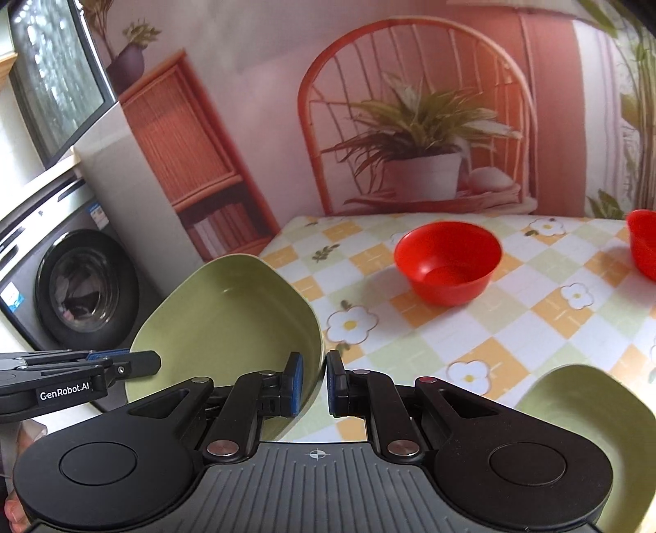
(1) What's the spatial distance between the red bowl located at (449, 263) and the washing machine located at (81, 295)?
Solution: 54.4 in.
(2) Is it the white cabinet located at (124, 185) or the red bowl located at (449, 263) that's farther from the camera?
Solution: The white cabinet.
(3) Depth reading at the green square plate located at (229, 323)?
Solution: 7.5 in.
(4) I need to know: is the washing machine located at (81, 295) over 60 in from the camera?
Solution: No.
